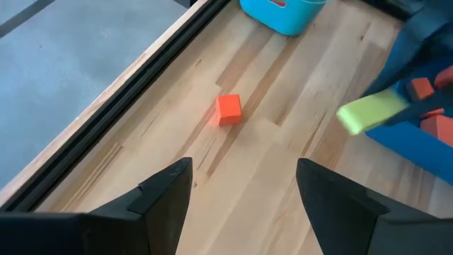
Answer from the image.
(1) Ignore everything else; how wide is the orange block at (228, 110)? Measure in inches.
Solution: 1.2
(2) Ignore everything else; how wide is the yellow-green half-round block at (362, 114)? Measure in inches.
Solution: 1.1
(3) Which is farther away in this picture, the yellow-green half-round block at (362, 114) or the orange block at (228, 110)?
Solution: orange block
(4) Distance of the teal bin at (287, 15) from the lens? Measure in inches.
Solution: 13.2
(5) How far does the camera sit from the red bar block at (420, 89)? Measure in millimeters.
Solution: 350
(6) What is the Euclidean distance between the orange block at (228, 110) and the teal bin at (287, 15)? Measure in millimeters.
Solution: 175
